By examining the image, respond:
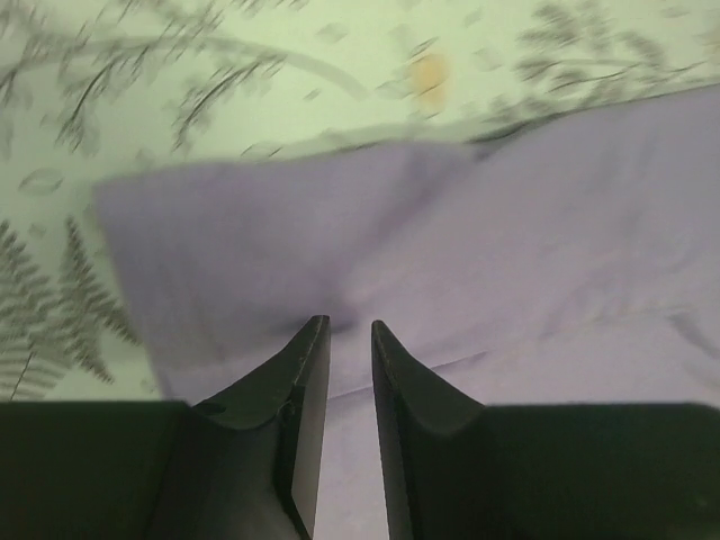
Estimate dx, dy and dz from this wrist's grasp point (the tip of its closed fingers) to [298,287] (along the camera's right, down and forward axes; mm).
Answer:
(-19, -13, 18)

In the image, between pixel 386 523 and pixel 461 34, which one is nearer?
pixel 386 523

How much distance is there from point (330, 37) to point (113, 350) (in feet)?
0.425

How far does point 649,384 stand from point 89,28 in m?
0.301

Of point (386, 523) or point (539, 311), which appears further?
point (539, 311)

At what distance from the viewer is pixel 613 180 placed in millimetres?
186

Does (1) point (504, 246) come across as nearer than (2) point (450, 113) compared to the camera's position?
No

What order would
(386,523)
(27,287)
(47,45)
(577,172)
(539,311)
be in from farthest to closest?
1. (539,311)
2. (577,172)
3. (27,287)
4. (47,45)
5. (386,523)

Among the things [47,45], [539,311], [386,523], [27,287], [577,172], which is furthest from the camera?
[539,311]

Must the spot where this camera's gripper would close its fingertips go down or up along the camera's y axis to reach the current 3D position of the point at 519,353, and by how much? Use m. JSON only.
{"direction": "down", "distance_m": 0.020}

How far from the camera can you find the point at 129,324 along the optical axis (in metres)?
0.154

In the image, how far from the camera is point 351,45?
0.141 metres

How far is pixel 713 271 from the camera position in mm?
224

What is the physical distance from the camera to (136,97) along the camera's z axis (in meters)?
0.129

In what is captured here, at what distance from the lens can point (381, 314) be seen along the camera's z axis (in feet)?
0.594

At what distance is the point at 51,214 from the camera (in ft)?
0.441

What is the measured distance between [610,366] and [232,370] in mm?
193

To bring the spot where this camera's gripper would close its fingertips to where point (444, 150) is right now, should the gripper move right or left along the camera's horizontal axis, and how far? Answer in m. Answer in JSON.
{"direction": "right", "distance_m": 0.036}

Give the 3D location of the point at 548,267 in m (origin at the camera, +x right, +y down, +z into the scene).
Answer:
(0.086, -0.003, 0.192)

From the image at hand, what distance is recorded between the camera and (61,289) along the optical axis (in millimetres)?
143

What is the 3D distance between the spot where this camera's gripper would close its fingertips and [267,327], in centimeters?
3.7

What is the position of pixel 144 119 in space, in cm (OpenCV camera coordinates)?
(-6.2, -4.7, 13.2)

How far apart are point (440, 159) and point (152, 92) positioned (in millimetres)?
99

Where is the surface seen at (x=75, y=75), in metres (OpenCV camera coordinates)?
(-0.078, -0.056, 0.123)

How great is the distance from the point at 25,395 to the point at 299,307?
101mm

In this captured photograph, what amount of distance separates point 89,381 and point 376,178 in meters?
0.127

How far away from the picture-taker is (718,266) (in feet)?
0.732
